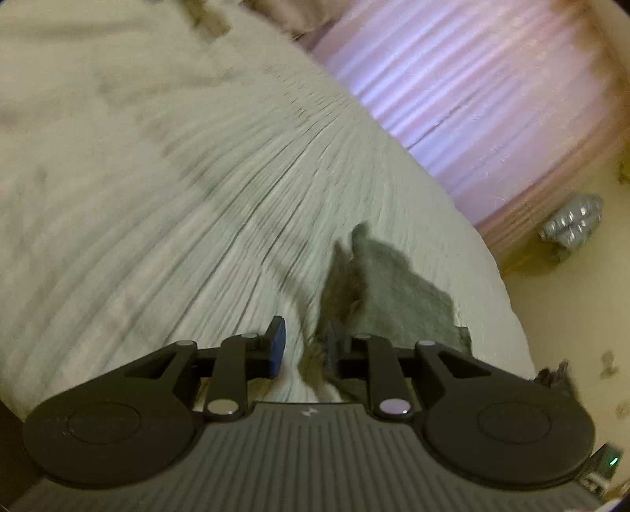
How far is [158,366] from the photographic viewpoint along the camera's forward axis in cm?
7.9

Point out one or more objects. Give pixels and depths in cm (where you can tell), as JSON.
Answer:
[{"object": "grey cloth", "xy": [394, 299]}, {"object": "bed", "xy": [197, 197], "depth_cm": 19.8}]

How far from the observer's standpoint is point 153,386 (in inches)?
2.49

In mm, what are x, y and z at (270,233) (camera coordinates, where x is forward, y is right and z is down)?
(233, -32, -15)

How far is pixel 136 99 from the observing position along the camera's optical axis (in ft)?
0.67

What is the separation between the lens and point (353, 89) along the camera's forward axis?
5.336ft

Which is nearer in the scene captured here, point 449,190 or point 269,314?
point 269,314

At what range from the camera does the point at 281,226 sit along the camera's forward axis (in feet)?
0.81

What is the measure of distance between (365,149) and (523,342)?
0.98m

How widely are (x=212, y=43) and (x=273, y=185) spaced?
0.38m

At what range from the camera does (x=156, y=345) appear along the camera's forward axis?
119mm

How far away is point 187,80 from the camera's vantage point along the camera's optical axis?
27.9cm

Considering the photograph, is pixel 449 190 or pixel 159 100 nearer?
pixel 159 100

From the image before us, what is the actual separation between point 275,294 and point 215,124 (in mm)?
186

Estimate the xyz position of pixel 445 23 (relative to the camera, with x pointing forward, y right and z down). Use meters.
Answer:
(1.245, 0.823, -1.400)

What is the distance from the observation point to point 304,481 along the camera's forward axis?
4.2cm

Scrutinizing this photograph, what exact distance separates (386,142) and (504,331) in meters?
0.79

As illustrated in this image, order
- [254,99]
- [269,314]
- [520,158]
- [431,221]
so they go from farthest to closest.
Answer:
1. [520,158]
2. [431,221]
3. [254,99]
4. [269,314]
